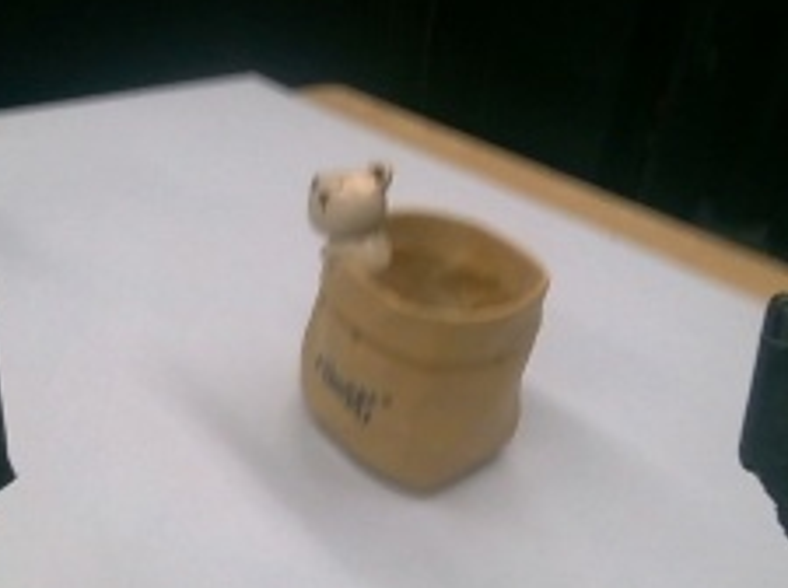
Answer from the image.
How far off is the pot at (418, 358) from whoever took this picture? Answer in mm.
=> approx. 242 millimeters
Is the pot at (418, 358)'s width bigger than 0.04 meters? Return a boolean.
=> true
